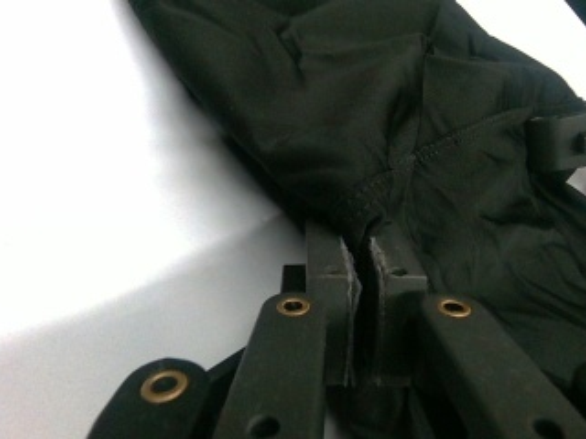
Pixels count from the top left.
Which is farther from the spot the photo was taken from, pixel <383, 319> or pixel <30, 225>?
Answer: Pixel <30, 225>.
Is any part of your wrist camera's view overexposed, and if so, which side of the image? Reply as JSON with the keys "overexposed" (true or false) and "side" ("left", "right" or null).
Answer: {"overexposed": true, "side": "left"}
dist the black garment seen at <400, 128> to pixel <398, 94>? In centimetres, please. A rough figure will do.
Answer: 1 centimeter.
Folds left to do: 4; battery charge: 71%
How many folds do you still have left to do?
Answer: I have 4 folds left to do.
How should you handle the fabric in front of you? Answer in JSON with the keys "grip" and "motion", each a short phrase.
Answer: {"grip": "firm enough that the fabric does not slip, without tearing it", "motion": "move slowly and avoid tugging if it snags"}
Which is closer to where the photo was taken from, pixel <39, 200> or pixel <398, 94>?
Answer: Pixel <39, 200>.
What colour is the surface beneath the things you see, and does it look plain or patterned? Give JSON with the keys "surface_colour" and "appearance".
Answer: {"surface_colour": "white", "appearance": "plain"}
